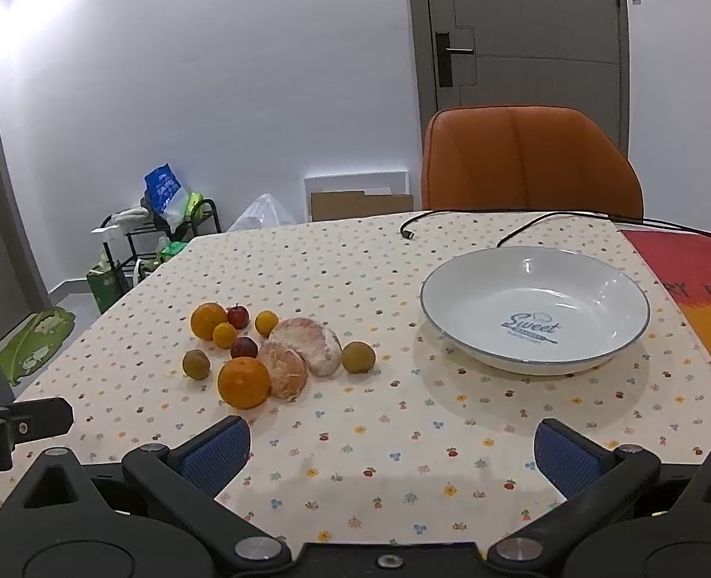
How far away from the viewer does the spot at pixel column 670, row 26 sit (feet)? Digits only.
3.3
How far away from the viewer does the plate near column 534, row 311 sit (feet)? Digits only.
1.3
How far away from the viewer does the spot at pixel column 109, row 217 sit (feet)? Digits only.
6.8
